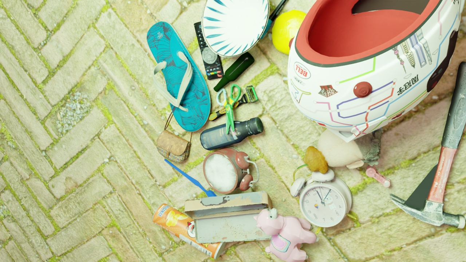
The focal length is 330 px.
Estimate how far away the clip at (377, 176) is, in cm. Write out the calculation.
Edge pixels: (366, 169), (390, 184)
Physical span across the line of sight ~ 6.2 cm
Span in pixels = sqrt((390 - 366)**2 + (184 - 169)**2) = 28 px
Distance = focal length * physical span / span in pixels = 330 * 6.2 / 28 = 73.1 cm
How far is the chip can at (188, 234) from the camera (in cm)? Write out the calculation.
Edge pixels: (156, 210), (222, 251)
Physical span across the line of sight ~ 21.7 cm
Span in pixels = sqrt((222 - 156)**2 + (251 - 210)**2) = 78 px
Distance = focal length * physical span / span in pixels = 330 * 21.7 / 78 = 91.8 cm
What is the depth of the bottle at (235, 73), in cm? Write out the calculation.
Edge pixels: (214, 90), (251, 55)
Physical span across the line of sight ~ 12.2 cm
Span in pixels = sqrt((251 - 214)**2 + (90 - 55)**2) = 51 px
Distance = focal length * physical span / span in pixels = 330 * 12.2 / 51 = 78.9 cm
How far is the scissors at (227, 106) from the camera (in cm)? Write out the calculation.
Edge pixels: (234, 83), (226, 134)
Physical span across the line of sight ~ 12.3 cm
Span in pixels = sqrt((234 - 226)**2 + (134 - 83)**2) = 52 px
Distance = focal length * physical span / span in pixels = 330 * 12.3 / 52 = 78.1 cm
